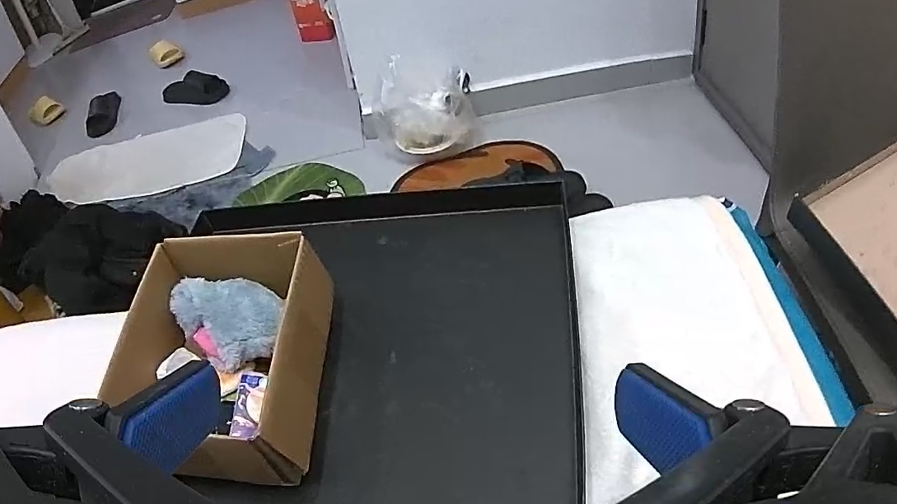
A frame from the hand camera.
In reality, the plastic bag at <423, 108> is 233 mm wide.
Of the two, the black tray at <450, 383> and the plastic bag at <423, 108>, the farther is the plastic bag.
